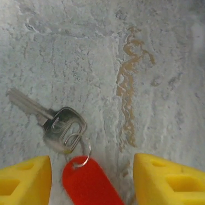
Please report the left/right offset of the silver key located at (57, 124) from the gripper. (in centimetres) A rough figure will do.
2 centimetres to the left
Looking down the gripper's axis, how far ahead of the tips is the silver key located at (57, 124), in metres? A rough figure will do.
0.03 metres
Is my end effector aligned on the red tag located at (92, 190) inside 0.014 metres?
no
